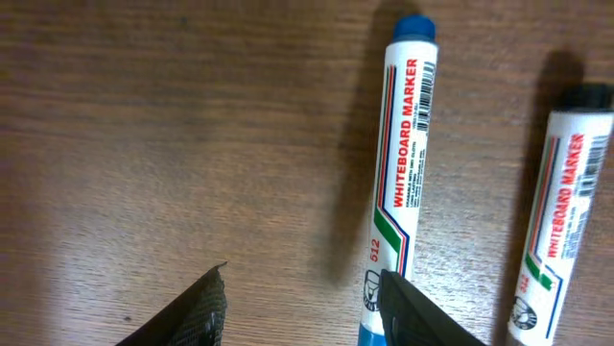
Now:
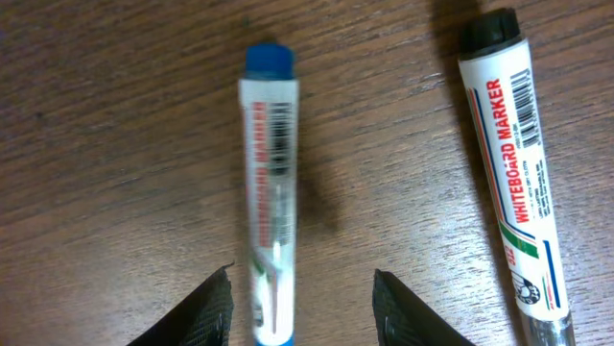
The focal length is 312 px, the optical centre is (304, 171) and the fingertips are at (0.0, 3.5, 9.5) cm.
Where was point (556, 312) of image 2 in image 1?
[544, 341]
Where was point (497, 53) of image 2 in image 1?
[591, 114]
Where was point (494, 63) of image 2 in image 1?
[585, 122]
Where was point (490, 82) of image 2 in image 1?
[575, 135]
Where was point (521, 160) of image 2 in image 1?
[571, 206]
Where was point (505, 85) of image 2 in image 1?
[586, 141]
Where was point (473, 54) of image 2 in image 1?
[570, 108]
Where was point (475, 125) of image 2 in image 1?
[542, 167]
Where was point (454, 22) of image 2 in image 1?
[556, 80]
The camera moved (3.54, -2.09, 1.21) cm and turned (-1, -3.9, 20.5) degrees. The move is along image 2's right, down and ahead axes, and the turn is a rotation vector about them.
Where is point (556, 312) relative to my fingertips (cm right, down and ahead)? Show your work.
Match in image 1: (544, 341)
Lens distortion: small
Without the rotation = (544, 341) rotated by (1, 3.9, -20.5) degrees = (625, 241)
Disparity in y = 241 − 312 = -71 px
Pixels from centre = 241 − 171 = 70 px
Depth = (focal length × move down − pixels from centre × move ahead) ÷ disparity = (312 × (-2.09) − 70 × 1.21) ÷ (-71) = (-652.08 − 84.7) ÷ (-71) = -736.78 ÷ (-71) = 10.4 cm
Right of the camera = (x − centre x) × depth ÷ focal length = (556 − 304) × 10.4 ÷ 312 = 8.4 cm
Down from the camera = (y − centre y) × depth ÷ focal length = (312 − 171) × 10.4 ÷ 312 = 4.7 cm
Offset = (right, down, depth) − fingertips = (8.4, 4.7, 10.4) − (0.0, 3.5, 9.5) = (8.4, 1.2, 0.9) cm
Between the fingers? no
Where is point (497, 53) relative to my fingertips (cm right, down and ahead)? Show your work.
Match in image 1: (591, 114)
Lens distortion: small
Without the rotation = (591, 114) rotated by (1, 3.9, -20.5) degrees = (591, -3)
Disparity in x = 591 − 497 = 94 px
Pixels from centre = 591 − 304 = 287 px
Depth = (focal length × move right − pixels from centre × move ahead) ÷ disparity = (312 × 3.54 − 287 × 1.21) ÷ 94 = (1104.48 − 347.27) ÷ 94 = 757.21 ÷ 94 = 8.1 cm
Right of the camera = (x − centre x) × depth ÷ focal length = (497 − 304) × 8.1 ÷ 312 = 5.0 cm
Down from the camera = (y − centre y) × depth ÷ focal length = (53 − 171) × 8.1 ÷ 312 = -3.1 cm
Offset = (right, down, depth) − fingertips = (5.0, -3.1, 8.1) − (0.0, 3.5, 9.5) = (5.0, -6.6, -1.4) cm
Between the fingers? no
